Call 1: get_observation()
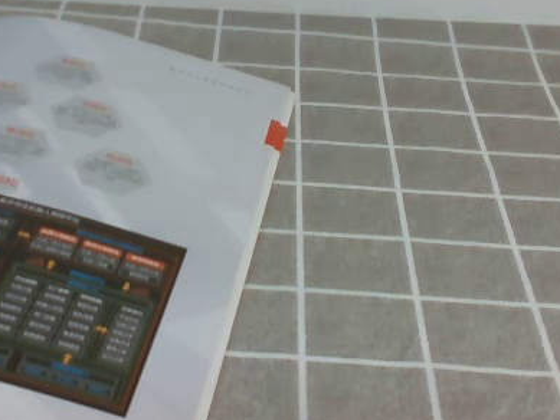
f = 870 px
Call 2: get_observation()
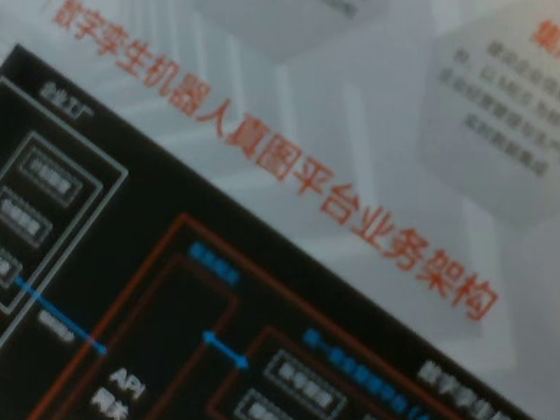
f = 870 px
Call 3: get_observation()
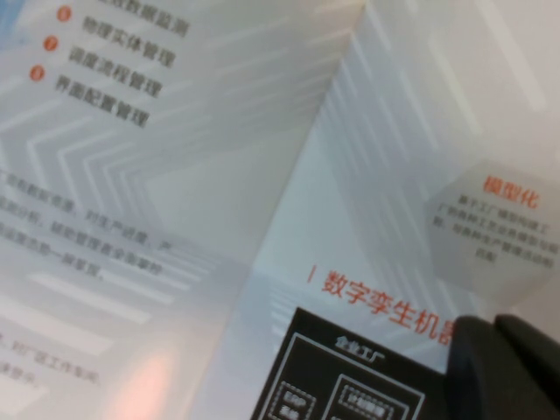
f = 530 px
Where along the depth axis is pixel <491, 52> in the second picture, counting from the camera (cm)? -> About 15.0 cm.
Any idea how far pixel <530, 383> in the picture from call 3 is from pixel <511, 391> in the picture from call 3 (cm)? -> About 0.5 cm.
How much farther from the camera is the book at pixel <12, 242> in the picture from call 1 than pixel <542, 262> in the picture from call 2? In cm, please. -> 20.8 cm.
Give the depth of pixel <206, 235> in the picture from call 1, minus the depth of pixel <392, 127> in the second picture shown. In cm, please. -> 23.7 cm.
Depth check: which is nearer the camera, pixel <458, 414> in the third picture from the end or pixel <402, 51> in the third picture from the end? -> Pixel <458, 414> in the third picture from the end.
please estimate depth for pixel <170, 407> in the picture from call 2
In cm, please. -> About 14.2 cm.
